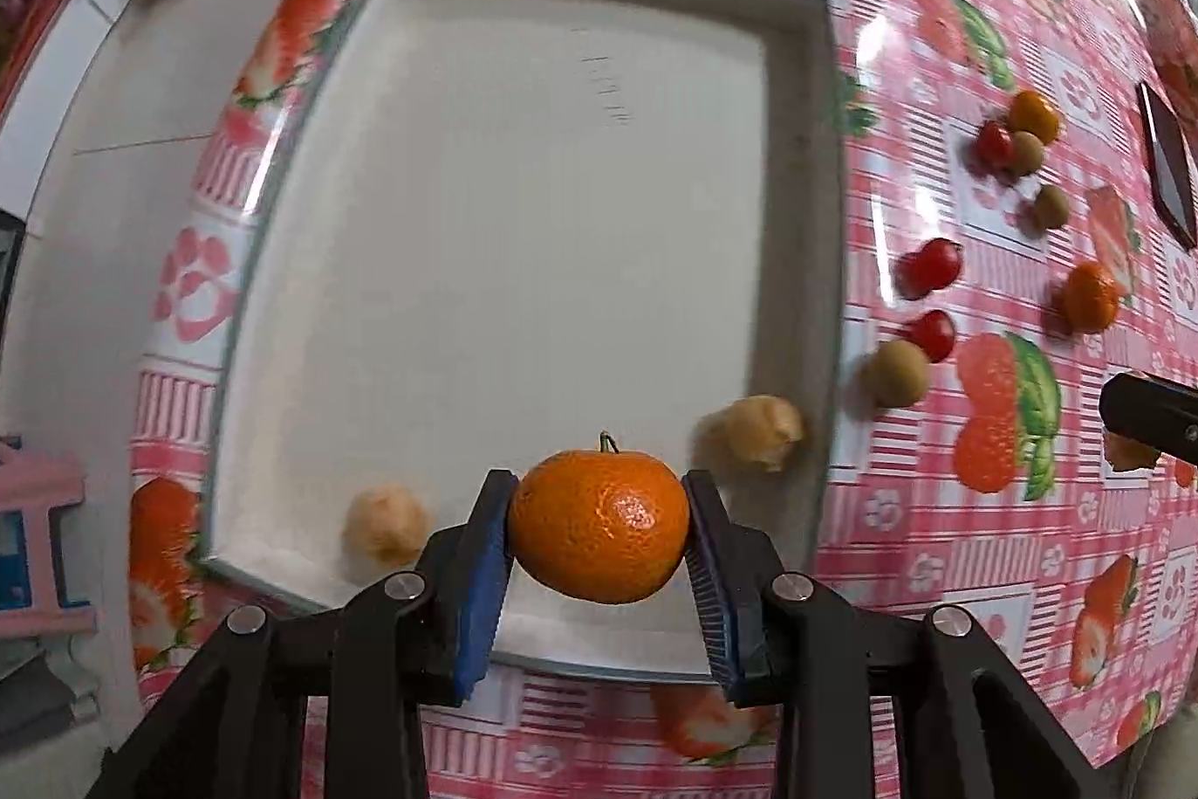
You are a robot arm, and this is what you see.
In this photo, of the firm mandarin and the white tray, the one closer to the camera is the firm mandarin.
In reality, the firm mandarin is 3.4 centimetres wide.
